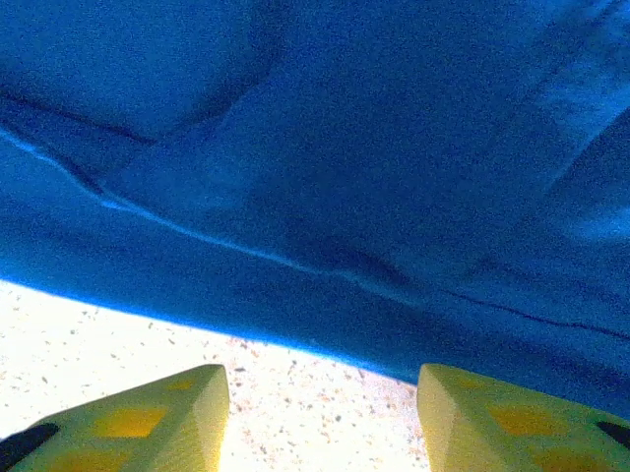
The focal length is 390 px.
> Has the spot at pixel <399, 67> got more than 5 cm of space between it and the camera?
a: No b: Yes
b
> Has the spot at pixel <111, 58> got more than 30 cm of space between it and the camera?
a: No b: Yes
a
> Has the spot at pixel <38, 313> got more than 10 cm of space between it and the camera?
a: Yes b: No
a
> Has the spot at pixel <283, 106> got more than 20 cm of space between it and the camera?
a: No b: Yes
a
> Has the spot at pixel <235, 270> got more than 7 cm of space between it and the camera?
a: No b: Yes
b
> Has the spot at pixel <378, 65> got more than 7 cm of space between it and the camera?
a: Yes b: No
a
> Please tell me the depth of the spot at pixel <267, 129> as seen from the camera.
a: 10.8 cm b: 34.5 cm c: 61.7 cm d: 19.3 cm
a
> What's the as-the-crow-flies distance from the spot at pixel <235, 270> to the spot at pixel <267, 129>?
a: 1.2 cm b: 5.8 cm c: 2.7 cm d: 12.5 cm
b
